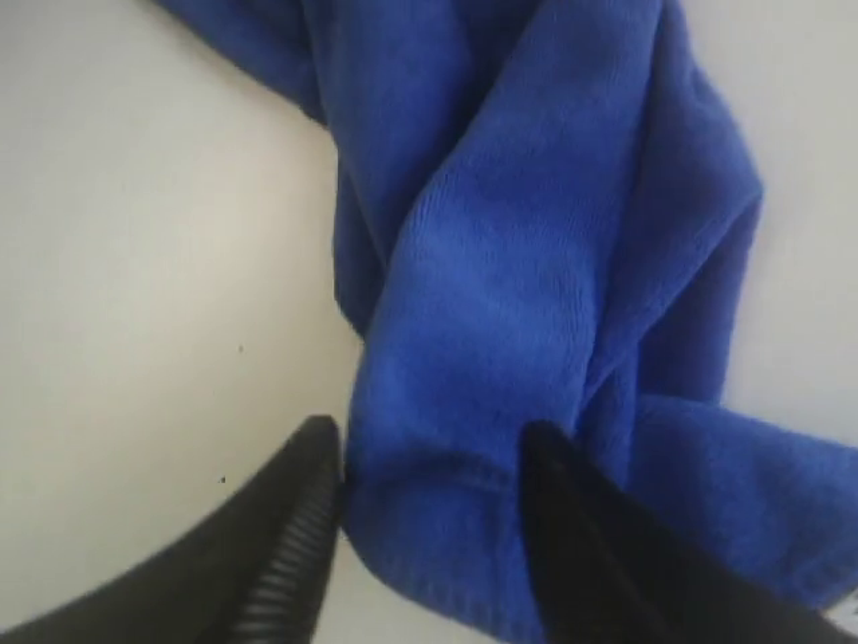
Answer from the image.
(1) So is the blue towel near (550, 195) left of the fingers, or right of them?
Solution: To center on the blue towel near (550, 195), the arm must translate right.
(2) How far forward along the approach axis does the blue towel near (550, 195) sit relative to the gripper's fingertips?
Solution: Depth-wise, along the approach, the blue towel near (550, 195) lies in front of the fingers by 6.1 centimeters.
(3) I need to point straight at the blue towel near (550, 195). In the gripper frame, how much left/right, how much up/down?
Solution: To center the blue towel near (550, 195) on the tool axis, the gripper moves 3.2 centimeters to the right and 3.7 centimeters up.
